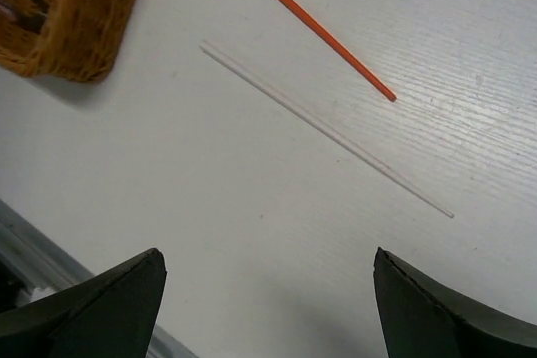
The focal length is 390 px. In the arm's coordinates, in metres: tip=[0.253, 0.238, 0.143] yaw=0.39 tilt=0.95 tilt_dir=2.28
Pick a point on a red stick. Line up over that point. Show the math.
Red stick: at (290, 3)
Spot straight below the gripper: (353, 239)
Gap right in the image ~ -0.047 m
Gap up in the image ~ 0.170 m
Image right, in the arm's axes = (cos(yaw), sin(yaw)) = (cos(0.39), sin(0.39)) = (0.925, 0.380)
Image up, in the arm's axes = (-sin(yaw), cos(yaw)) = (-0.380, 0.925)
Move = gap right * image right + gap up * image up = -0.047 * (0.925, 0.380) + 0.170 * (-0.380, 0.925) = (-0.108, 0.139) m
New position = tip + move = (0.253, 0.238) + (-0.108, 0.139) = (0.145, 0.377) m
Length of the move = sqrt((-0.108)**2 + 0.139**2) = 0.176 m
Lined up before the move (within 0.02 m)? 0.176 >= 0.02, so no
